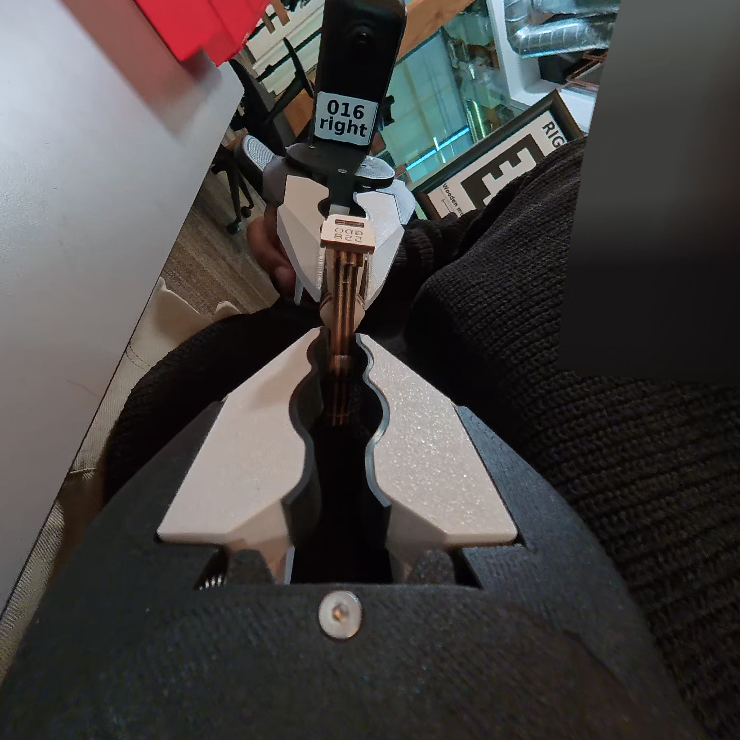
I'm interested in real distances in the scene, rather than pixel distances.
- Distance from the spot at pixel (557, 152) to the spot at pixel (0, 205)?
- 322 mm
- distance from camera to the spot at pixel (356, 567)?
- 154 mm
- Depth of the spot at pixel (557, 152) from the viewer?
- 275 mm
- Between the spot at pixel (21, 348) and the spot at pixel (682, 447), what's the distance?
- 215 mm
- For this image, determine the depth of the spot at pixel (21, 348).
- 92 mm
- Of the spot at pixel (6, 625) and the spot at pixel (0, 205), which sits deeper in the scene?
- the spot at pixel (0, 205)
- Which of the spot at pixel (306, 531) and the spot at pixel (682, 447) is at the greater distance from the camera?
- the spot at pixel (682, 447)
